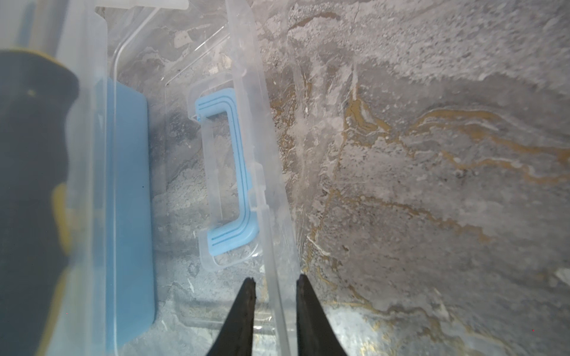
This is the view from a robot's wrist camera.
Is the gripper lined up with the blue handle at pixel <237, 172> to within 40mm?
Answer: yes
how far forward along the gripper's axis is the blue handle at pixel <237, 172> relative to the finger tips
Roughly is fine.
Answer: 87mm
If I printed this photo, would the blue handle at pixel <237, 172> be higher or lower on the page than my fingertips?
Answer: higher
